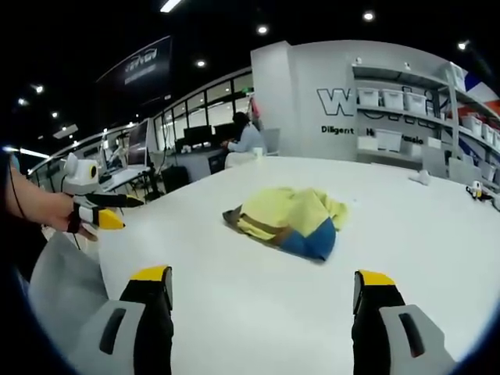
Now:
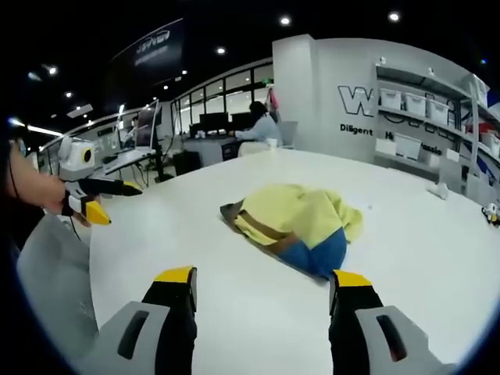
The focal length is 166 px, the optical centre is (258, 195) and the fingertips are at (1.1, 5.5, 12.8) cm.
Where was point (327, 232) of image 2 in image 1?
[318, 222]
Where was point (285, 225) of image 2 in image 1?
[281, 221]
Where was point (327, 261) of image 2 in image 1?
[321, 246]
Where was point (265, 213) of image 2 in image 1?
[262, 214]
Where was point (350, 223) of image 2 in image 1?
[337, 214]
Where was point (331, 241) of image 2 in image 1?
[322, 229]
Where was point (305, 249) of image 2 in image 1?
[301, 238]
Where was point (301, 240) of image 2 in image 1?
[296, 231]
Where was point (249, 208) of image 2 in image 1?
[248, 211]
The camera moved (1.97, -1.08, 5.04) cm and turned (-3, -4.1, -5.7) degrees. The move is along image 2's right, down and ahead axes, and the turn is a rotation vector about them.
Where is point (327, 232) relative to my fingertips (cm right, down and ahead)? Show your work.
Same point in image 1: (318, 222)
Lens distortion: small
Without the rotation = (318, 222) rotated by (3, 4.1, 5.7) degrees = (329, 220)
Shift in y = 220 - 232 = -12 px
Pixels from centre = 220 - 195 = 25 px
Depth = (focal length × move down - pixels from centre × move ahead) / shift = (166 × (-1.08) - 25 × 5.04) / (-12) = (-179.28 - 126) / (-12) = -305.28 / (-12) = 25.4 cm
Right of the camera ≈ 11.4 cm
Down from the camera ≈ 6.1 cm
From the fingertips = (right, down, depth) - fingertips = (11.4, 6.1, 25.4) - (1.1, 5.5, 12.8) = (10.3, 0.6, 12.6) cm
Would the fingertips close on that exact spot? no
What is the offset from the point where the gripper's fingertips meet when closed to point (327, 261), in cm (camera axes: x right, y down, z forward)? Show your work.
Same point in image 1: (321, 246)
Lens distortion: too large to triangulate
Estimated depth ≈ 21.5 cm
Right of the camera ≈ 10.1 cm
Down from the camera ≈ 9.6 cm
From the fingertips = (right, down, depth) - fingertips = (10.1, 9.6, 21.5) - (1.1, 5.5, 12.8) = (9.0, 4.1, 8.7) cm
Would the fingertips close on that exact spot? no
